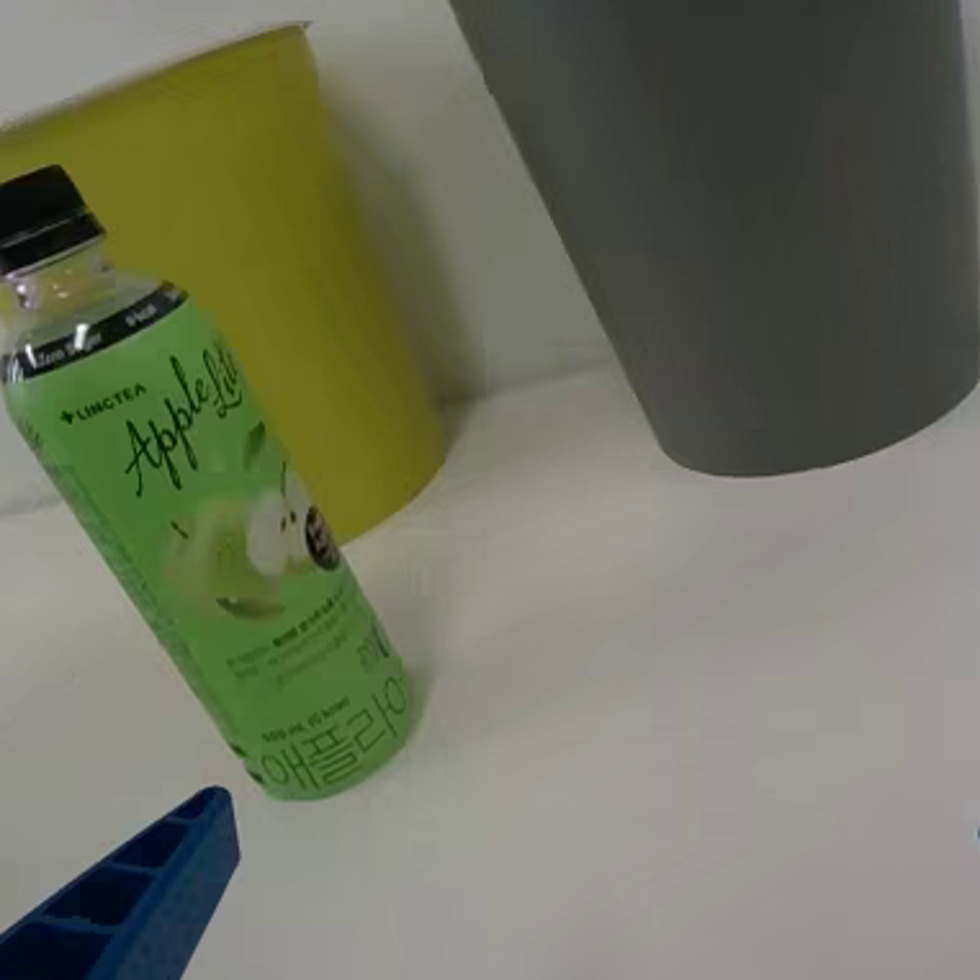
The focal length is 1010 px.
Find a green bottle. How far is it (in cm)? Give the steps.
Pixel: (137, 412)
Edges: (94, 539), (266, 426)
Apparent size = sqrt((266 - 94)**2 + (539 - 426)**2) = 206 px
True size ~ 5.8 cm
Depth = focal length * true size / apparent size = 1010 * 5.8 / 206 = 28.4 cm
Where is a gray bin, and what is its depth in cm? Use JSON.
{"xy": [749, 104], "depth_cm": 34.2}
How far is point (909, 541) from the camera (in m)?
0.35
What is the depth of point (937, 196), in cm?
38.3
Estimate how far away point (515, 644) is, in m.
0.38
